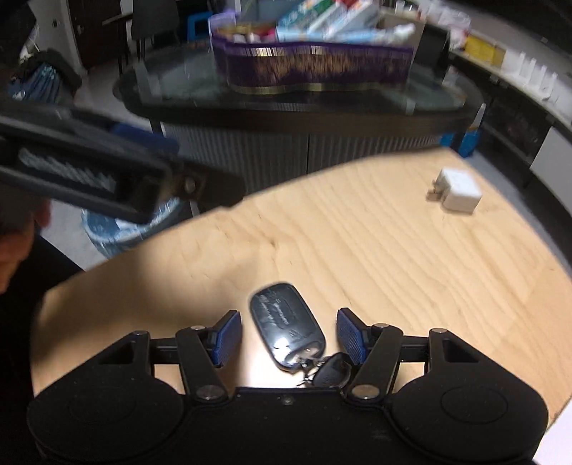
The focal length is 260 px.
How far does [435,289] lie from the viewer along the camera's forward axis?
0.602ft

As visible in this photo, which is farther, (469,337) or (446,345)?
(469,337)

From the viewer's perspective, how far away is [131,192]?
73 millimetres

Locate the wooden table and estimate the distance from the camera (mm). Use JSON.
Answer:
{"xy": [375, 258], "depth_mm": 200}

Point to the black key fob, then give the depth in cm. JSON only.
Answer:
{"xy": [286, 331], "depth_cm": 15.6}

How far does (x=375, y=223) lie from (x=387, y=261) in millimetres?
39

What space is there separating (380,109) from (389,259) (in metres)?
0.158

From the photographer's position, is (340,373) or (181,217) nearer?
(340,373)

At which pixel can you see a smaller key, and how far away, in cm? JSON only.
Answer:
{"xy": [333, 372], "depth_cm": 14.2}

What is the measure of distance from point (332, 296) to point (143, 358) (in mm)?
137

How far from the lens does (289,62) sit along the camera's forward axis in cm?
22.8

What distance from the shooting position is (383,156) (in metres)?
0.282

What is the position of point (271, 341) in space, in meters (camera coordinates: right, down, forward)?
(-0.010, 0.054, 0.152)

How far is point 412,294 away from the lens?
0.181m

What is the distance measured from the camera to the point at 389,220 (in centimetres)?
22.3

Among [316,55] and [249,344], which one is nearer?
[249,344]

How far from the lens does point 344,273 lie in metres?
0.193

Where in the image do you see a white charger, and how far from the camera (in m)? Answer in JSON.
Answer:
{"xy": [458, 191], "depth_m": 0.213}

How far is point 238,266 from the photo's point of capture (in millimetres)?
197

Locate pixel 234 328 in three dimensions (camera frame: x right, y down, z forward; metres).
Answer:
(-0.025, 0.037, 0.121)

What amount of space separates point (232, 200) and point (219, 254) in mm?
94
